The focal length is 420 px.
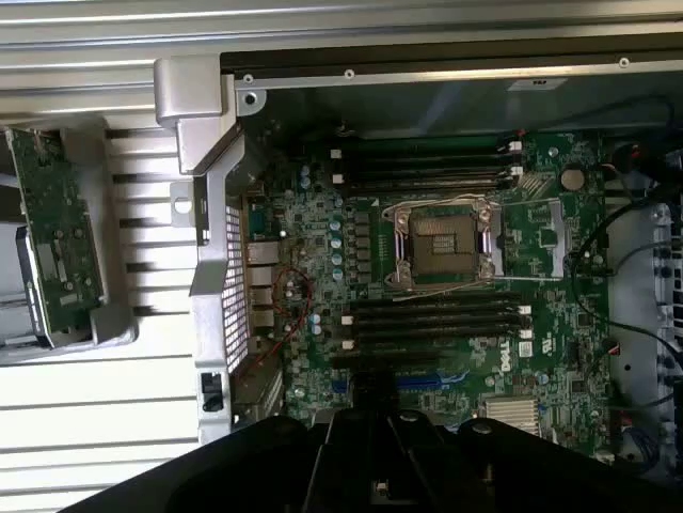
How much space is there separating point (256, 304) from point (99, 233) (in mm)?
153

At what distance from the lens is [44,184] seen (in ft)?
1.01

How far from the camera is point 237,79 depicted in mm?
207

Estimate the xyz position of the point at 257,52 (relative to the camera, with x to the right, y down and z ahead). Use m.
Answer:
(-0.041, -0.102, 0.205)

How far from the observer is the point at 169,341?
1.228 ft

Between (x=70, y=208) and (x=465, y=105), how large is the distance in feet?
1.02

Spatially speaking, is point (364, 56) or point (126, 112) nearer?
point (364, 56)

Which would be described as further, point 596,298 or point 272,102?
point 596,298

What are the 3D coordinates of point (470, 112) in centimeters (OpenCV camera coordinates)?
(9.1, -10.4, 29.3)

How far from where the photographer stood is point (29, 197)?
294 millimetres

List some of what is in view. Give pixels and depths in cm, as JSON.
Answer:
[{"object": "CPU socket", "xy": [442, 245], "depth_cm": 35.6}]

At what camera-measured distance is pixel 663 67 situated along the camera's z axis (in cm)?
20.7

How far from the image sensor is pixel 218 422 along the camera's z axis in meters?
0.21

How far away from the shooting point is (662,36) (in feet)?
0.67

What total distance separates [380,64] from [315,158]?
6.09 inches

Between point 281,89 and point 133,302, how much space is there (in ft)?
0.85

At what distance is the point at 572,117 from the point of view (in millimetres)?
313
